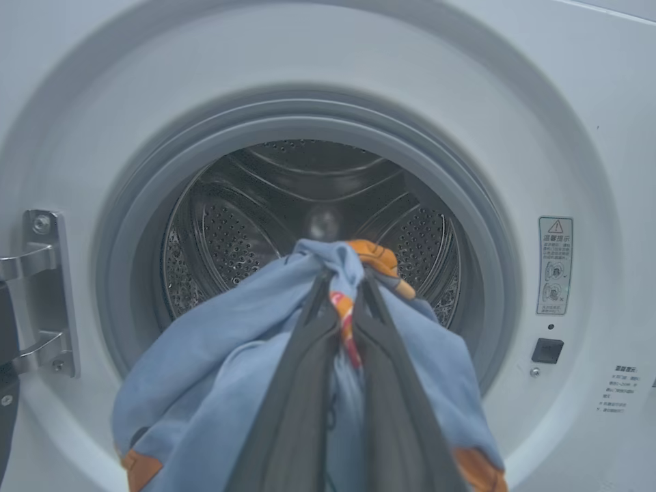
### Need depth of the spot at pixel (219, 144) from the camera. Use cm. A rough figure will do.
The spot at pixel (219, 144) sits about 22 cm away.

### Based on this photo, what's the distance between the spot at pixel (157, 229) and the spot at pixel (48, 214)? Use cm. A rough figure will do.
Best guess: 7 cm.

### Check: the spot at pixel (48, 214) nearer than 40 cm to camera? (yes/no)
Yes

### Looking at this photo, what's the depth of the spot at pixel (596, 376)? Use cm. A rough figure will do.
I'd estimate 26 cm.

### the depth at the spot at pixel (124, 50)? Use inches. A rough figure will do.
The camera is 8 in from the spot at pixel (124, 50).

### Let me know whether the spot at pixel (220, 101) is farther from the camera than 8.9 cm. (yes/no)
Yes

